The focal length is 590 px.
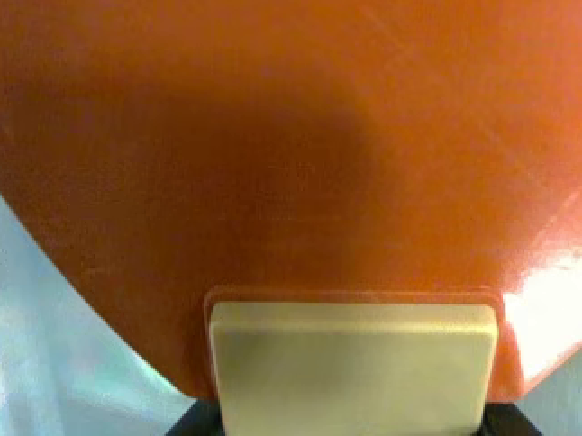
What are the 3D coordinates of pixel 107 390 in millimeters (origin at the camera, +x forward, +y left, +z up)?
(262, 77, -73)

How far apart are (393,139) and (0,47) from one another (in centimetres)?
4.0

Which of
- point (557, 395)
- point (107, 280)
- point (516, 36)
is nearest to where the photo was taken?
point (516, 36)

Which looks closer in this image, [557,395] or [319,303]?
[319,303]

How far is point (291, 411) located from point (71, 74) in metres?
0.05

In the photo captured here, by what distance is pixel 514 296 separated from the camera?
68mm

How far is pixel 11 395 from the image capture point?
28.3 cm

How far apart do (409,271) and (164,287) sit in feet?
0.10

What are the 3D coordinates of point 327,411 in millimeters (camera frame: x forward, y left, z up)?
(75, -5, -25)

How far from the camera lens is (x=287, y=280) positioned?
7.0 cm

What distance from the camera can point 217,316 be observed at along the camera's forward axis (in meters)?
0.07

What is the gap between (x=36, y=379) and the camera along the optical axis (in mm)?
273

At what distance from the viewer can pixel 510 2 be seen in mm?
52

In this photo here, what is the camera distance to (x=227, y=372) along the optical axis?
73 mm

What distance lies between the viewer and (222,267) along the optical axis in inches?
2.76

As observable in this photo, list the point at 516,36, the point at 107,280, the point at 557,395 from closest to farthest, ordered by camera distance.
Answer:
the point at 516,36, the point at 107,280, the point at 557,395

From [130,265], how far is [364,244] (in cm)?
2.8

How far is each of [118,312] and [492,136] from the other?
5.0 cm

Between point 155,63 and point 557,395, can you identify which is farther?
point 557,395

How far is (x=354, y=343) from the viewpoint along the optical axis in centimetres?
6.9

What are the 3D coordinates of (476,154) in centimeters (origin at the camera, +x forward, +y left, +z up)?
(5.9, -1.9, 0.7)

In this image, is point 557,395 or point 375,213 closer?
point 375,213

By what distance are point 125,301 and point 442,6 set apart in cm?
5.1
